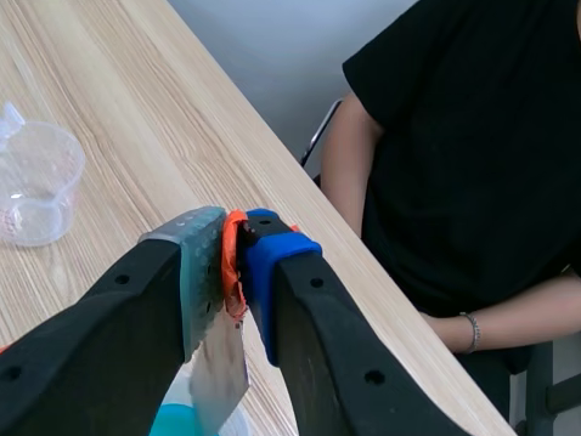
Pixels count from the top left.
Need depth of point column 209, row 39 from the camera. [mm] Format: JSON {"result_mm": 935}
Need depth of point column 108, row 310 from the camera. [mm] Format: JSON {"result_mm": 77}
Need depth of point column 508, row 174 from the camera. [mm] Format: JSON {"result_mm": 626}
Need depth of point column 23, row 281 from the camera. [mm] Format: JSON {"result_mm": 418}
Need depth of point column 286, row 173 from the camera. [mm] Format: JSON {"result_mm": 600}
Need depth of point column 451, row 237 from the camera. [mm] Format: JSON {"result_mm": 675}
